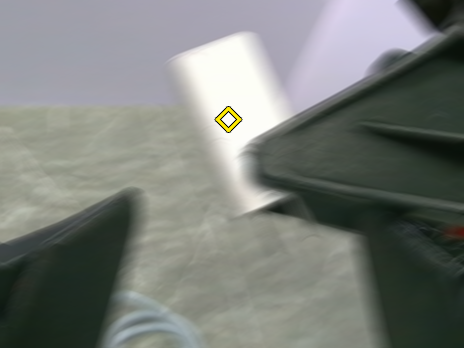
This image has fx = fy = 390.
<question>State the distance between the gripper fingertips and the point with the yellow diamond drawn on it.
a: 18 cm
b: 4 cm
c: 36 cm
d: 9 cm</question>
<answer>b</answer>
